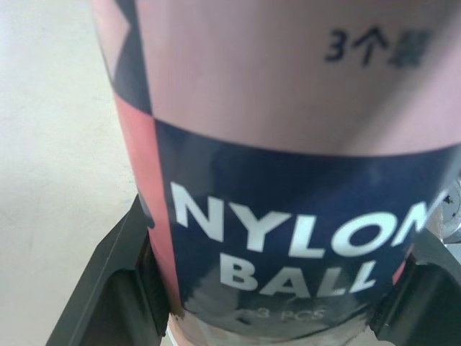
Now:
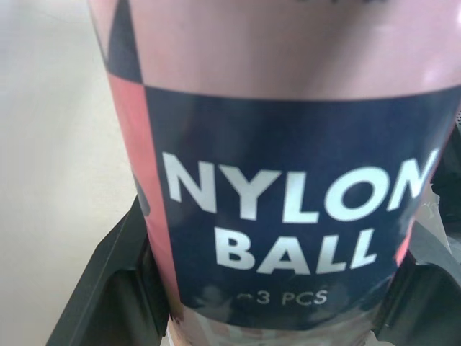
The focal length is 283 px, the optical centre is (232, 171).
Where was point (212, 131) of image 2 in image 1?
moved
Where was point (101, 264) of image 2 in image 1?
on the gripper
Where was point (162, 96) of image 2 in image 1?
moved
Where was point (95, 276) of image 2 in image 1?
on the gripper
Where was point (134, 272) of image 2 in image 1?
on the gripper
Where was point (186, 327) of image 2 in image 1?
on the gripper
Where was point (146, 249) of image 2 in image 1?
on the gripper
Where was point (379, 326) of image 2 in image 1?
on the gripper
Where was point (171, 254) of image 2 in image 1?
on the gripper
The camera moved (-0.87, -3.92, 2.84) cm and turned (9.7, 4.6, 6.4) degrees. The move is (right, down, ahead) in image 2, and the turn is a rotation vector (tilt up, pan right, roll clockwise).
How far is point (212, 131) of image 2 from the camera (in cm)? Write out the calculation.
In image 1: it moved, so can't triangulate
Estimated depth ≈ 4.4 cm
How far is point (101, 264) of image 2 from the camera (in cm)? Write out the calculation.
In image 1: it moves with the camera, so can't triangulate
Estimated depth ≈ 5.8 cm
